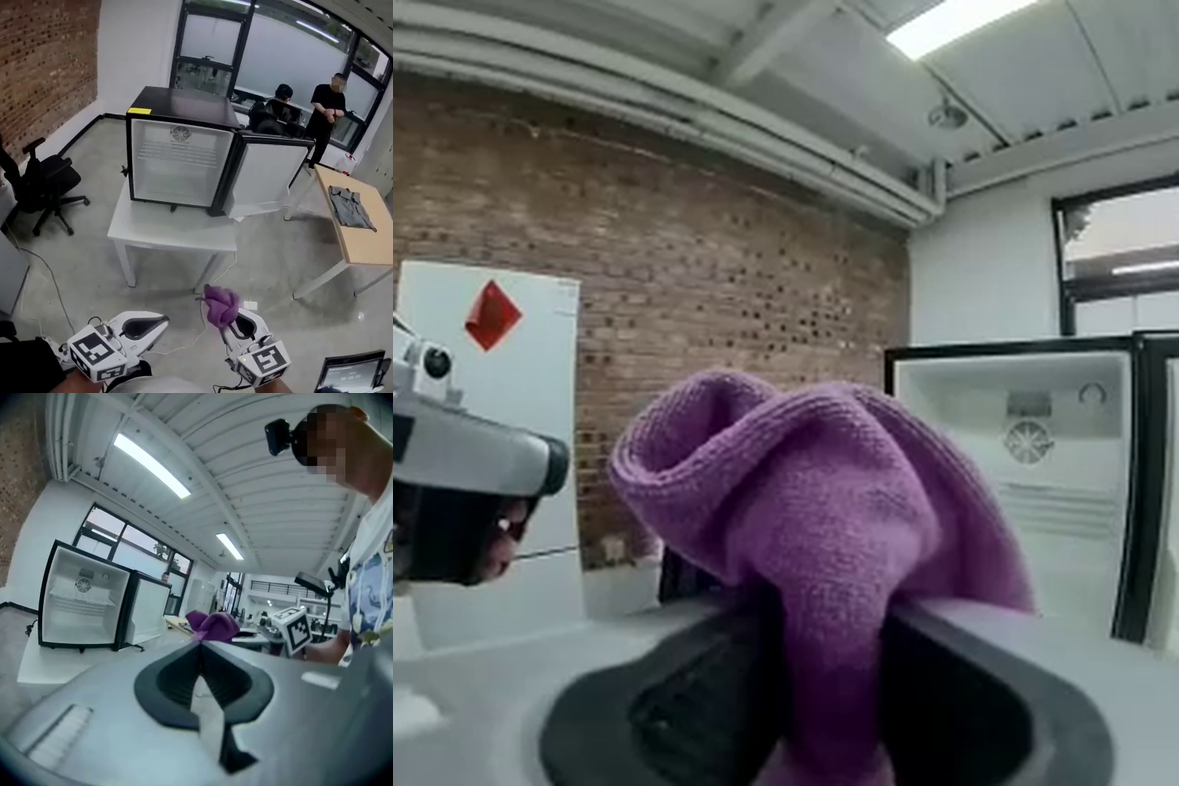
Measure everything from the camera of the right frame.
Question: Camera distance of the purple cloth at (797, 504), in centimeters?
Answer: 10 centimeters

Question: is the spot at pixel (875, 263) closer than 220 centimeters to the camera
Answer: Nope

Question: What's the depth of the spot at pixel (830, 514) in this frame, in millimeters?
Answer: 95 millimeters

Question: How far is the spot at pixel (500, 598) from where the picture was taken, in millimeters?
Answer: 1035 millimeters

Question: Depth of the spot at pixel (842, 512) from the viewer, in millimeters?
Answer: 95 millimeters

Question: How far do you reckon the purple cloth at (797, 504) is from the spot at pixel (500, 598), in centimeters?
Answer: 138 centimeters

